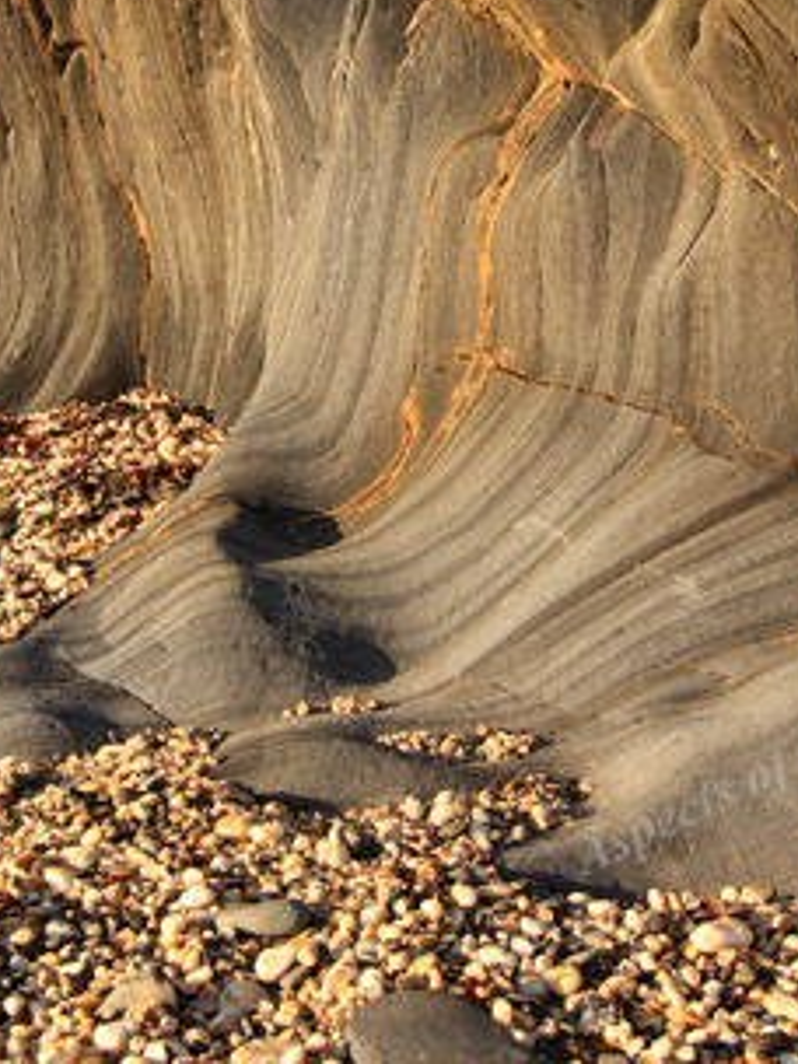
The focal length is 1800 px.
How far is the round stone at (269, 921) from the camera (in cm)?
372.5
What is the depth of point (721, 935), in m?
3.570
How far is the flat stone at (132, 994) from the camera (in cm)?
350.6
